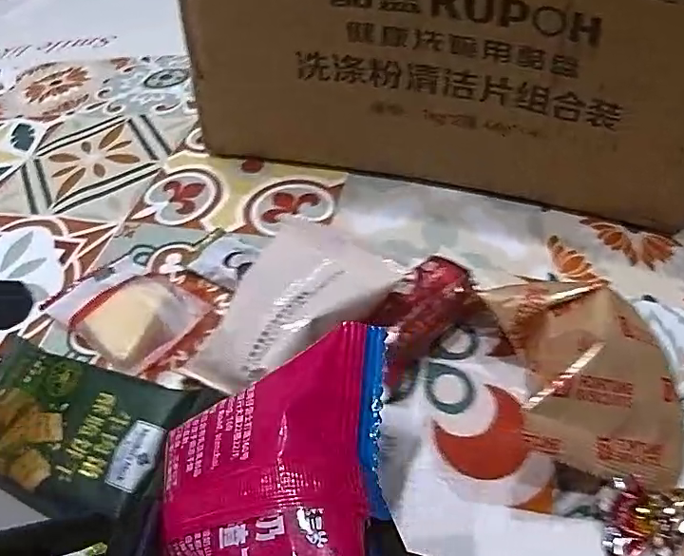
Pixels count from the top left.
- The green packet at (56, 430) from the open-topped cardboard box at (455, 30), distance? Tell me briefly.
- Close to 19.6 centimetres.
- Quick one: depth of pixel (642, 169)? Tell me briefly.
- Depth: 22.5 centimetres.
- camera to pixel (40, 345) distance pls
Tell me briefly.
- It's about 19.4 centimetres away.
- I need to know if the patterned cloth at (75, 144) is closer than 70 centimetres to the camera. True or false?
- true
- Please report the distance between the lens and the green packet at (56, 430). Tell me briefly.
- It's about 15.6 centimetres away.
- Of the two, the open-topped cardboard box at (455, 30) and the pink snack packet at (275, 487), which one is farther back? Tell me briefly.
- The open-topped cardboard box, by depth.
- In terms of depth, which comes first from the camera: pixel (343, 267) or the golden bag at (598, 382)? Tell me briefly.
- Closer: the golden bag at (598, 382)
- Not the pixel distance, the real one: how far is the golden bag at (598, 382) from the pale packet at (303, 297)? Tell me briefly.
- Around 8.7 centimetres, point to point.
